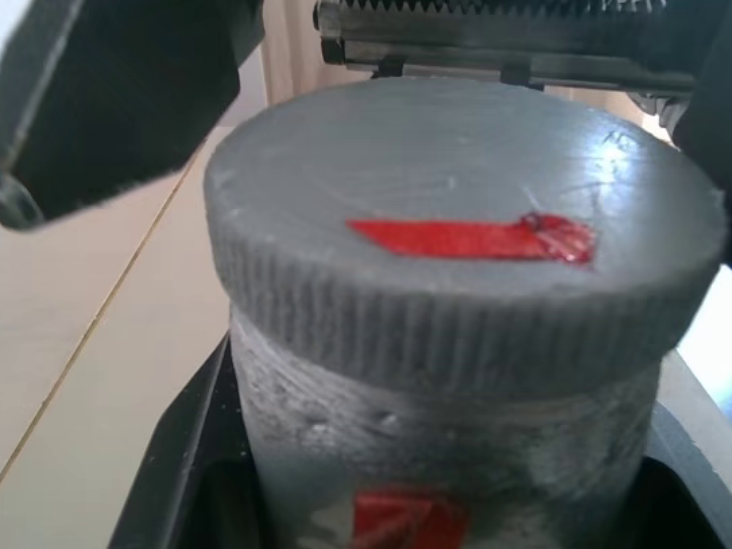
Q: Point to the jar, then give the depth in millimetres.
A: (453, 491), 55 millimeters
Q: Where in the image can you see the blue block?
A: I can't tell, because I don't see any blue block.
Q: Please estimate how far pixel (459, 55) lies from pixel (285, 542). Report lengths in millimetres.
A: In the real scene, pixel (459, 55) and pixel (285, 542) are separated by 87 millimeters, point to point.
